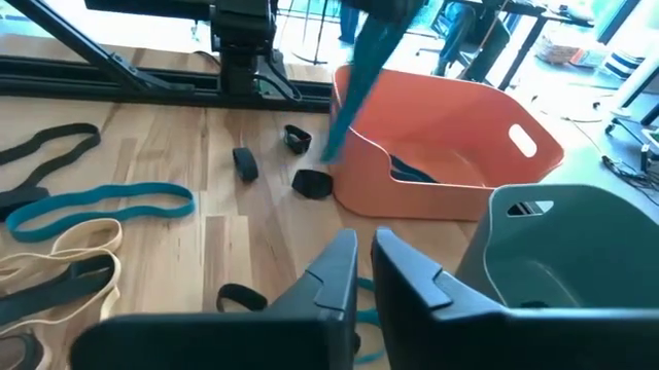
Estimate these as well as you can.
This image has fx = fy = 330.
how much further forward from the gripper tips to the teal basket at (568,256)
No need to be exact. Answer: 23 cm
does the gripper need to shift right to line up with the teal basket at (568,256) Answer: yes
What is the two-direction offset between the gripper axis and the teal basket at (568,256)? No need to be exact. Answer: right by 26 cm / down by 15 cm
